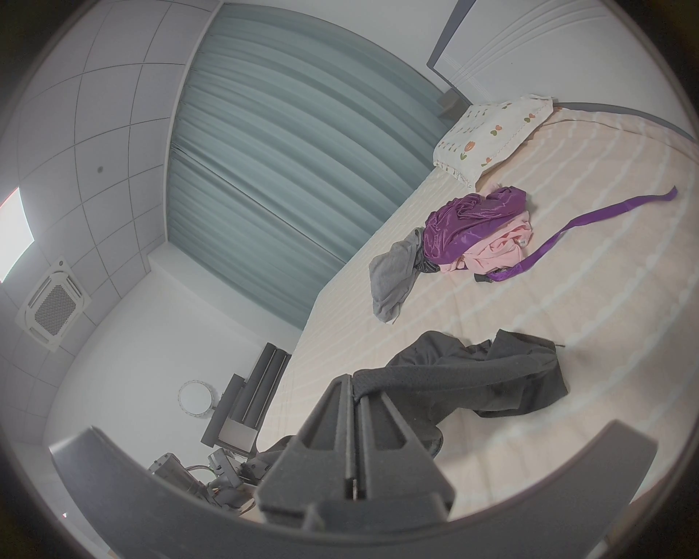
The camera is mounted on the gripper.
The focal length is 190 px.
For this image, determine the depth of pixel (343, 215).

About 167.4 cm.

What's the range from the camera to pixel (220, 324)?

About 260.9 cm.

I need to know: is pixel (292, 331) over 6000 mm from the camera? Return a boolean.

False

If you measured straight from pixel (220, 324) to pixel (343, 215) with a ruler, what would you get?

About 255.4 cm.

